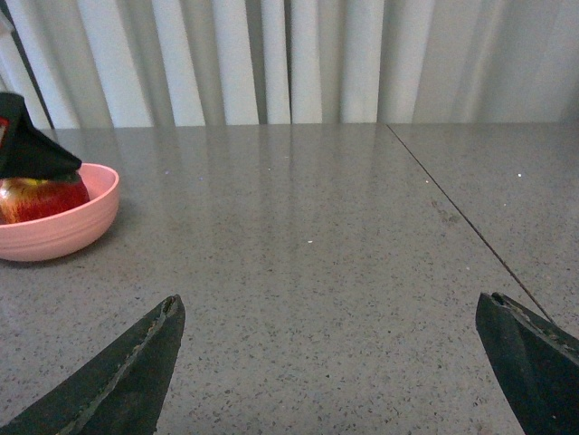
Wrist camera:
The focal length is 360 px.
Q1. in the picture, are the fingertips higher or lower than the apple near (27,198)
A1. lower

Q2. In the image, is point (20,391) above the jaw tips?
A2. no

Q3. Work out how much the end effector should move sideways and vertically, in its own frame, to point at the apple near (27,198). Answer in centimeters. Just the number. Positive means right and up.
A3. -23.1, -6.5

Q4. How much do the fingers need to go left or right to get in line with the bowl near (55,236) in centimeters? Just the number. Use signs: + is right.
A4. -19.7

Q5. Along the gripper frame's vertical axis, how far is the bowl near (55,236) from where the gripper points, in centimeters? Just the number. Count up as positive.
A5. -8.4

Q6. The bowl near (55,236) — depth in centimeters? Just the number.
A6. 28.8

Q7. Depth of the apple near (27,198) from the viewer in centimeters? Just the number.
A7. 30.2

